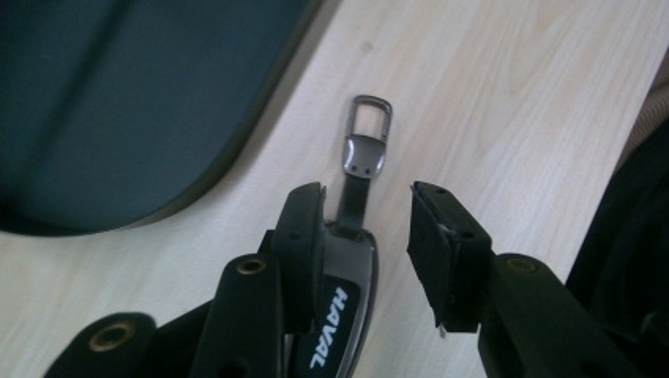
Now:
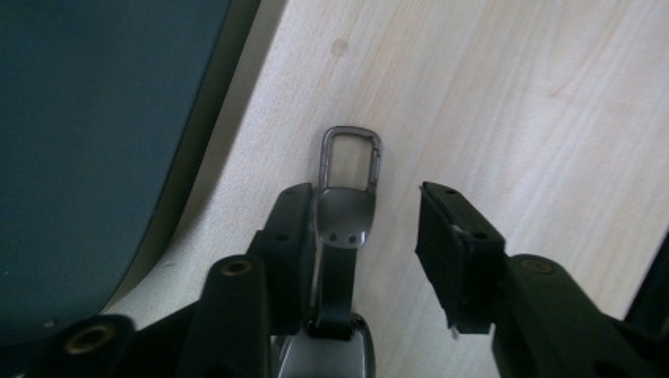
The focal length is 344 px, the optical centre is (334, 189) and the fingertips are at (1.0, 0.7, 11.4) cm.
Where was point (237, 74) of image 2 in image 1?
[296, 57]
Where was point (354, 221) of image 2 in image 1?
[370, 158]
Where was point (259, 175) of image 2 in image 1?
[303, 125]
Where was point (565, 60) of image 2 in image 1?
[521, 71]
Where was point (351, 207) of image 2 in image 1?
[368, 149]
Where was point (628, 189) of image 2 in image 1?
[570, 165]
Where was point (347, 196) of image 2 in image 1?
[366, 142]
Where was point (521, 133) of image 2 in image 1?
[490, 117]
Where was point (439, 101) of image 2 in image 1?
[433, 88]
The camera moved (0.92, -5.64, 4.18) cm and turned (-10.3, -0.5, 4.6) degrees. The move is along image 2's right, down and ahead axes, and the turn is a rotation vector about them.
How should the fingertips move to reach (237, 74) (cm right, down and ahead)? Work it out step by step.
Same point in image 1: (296, 57)
Lens distortion: small
With the camera's turn undone = (296, 57) rotated by (10.3, 0.5, -4.6) degrees = (282, -16)
Shift in y = -16 − 74 = -90 px
Pixels from centre = -16 − 189 = -205 px
Depth = (focal length × move down − pixels from centre × move ahead) / shift = (344 × (-5.64) − (-205) × 4.18) / (-90) = (-1940.16 − (-856.9)) / (-90) = -1083.26 / (-90) = 12.0 cm
Right of the camera = (x − centre x) × depth / focal length = (237 − 334) × 12.0 / 344 = -3.4 cm
Down from the camera = (y − centre y) × depth / focal length = (74 − 189) × 12.0 / 344 = -4.0 cm
Offset = (right, down, depth) − fingertips = (-3.4, -4.0, 12.0) − (1.0, 0.7, 11.4) = (-4.4, -4.7, 0.6) cm
Would the fingertips close on that exact spot? no
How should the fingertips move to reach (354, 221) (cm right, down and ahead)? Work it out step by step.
Same point in image 1: (370, 158)
Lens distortion: small
With the camera's turn undone = (370, 158) rotated by (10.3, 0.5, -4.6) degrees = (369, 91)
Shift in y = 91 − 221 = -130 px
Pixels from centre = 91 − 189 = -98 px
Depth = (focal length × move down − pixels from centre × move ahead) / shift = (344 × (-5.64) − (-98) × 4.18) / (-130) = (-1940.16 − (-409.64)) / (-130) = -1530.52 / (-130) = 11.8 cm
Right of the camera = (x − centre x) × depth / focal length = (354 − 334) × 11.8 / 344 = 0.7 cm
Down from the camera = (y − centre y) × depth / focal length = (221 − 189) × 11.8 / 344 = 1.1 cm
Offset = (right, down, depth) − fingertips = (0.7, 1.1, 11.8) − (1.0, 0.7, 11.4) = (-0.3, 0.4, 0.4) cm
Would the fingertips close on that exact spot? yes
